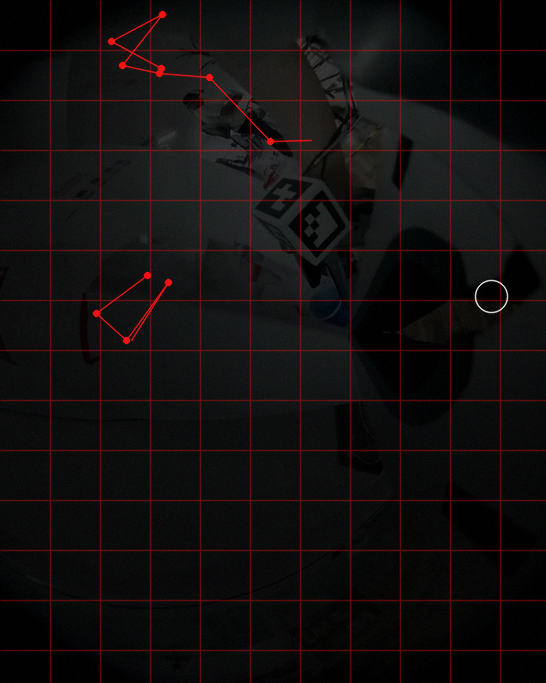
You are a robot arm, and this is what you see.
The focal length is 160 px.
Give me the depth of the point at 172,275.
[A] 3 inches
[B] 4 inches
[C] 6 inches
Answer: [C]
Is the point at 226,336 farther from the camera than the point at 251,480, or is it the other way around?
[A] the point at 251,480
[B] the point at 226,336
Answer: [A]
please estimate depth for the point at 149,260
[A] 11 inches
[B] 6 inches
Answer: [B]
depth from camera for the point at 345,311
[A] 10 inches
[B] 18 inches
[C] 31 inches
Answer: [A]
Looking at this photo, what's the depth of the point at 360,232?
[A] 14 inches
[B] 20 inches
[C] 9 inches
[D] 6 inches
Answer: [D]
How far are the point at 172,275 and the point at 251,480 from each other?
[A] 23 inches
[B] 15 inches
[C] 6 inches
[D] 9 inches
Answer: [A]
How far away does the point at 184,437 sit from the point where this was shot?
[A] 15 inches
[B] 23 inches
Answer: [A]
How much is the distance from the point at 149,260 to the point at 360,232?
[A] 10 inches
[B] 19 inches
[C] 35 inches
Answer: [A]
